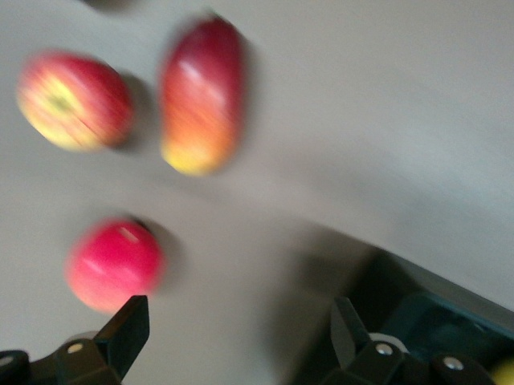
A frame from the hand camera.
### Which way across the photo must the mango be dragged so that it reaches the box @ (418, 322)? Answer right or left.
right

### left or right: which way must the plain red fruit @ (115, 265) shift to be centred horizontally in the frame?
right

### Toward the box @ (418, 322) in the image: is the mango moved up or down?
down

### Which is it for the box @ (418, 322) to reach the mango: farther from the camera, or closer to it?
closer

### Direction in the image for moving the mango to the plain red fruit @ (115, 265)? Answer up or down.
down

